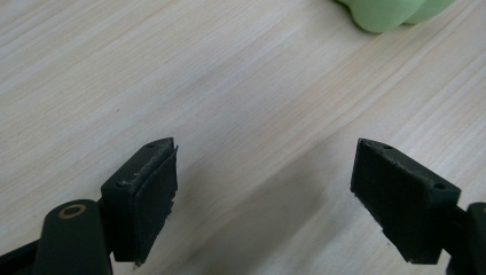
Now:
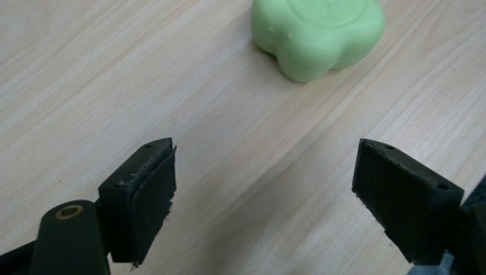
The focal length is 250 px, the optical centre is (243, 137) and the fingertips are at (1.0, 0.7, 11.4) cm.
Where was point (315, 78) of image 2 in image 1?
[390, 29]
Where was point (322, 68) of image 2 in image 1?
[402, 15]
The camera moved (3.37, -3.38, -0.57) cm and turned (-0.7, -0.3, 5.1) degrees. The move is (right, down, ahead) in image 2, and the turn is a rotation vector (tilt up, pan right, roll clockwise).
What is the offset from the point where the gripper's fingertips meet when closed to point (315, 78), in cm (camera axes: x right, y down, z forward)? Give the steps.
In image 1: (390, 29)
Lens distortion: small
Corrected for the turn = (390, 29) rotated by (0.7, 0.3, -5.1) degrees = (382, 12)
Parallax in x = 382 - 315 = 67 px
Pixels from centre = 382 - 243 = 139 px
Depth = (focal length * move right - pixels from centre * move ahead) / parallax = (250 * 3.37 - 139 * (-0.57)) / 67 = (842.5 - (-79.23)) / 67 = 921.73 / 67 = 13.8 cm
Right of the camera = (x - centre x) * depth / focal length = (315 - 243) * 13.8 / 250 = 4.0 cm
Down from the camera = (y - centre y) * depth / focal length = (78 - 137) * 13.8 / 250 = -3.3 cm
From the fingertips = (right, down, depth) - fingertips = (4.0, -3.3, 13.8) - (1.0, 0.7, 11.4) = (3.0, -4.0, 2.4) cm
Between the fingers? no
